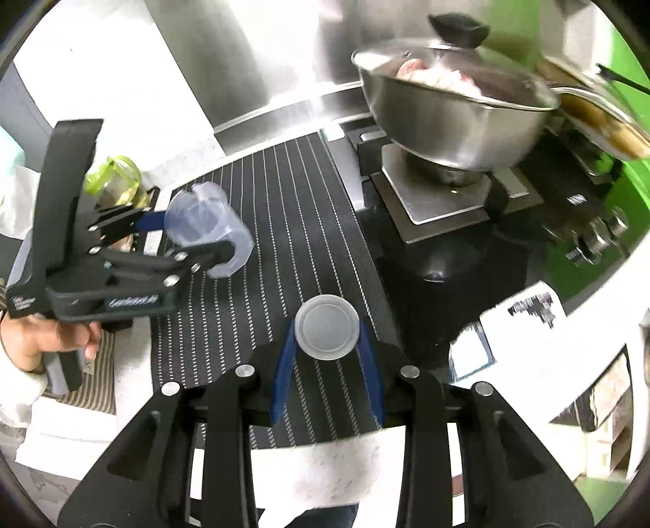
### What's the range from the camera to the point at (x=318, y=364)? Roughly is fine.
Approximately 222 mm

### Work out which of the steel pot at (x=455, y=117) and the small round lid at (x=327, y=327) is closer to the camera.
The small round lid

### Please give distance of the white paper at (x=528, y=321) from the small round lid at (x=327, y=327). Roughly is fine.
Approximately 216 mm

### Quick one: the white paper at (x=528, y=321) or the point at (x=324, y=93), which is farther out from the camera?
The point at (x=324, y=93)

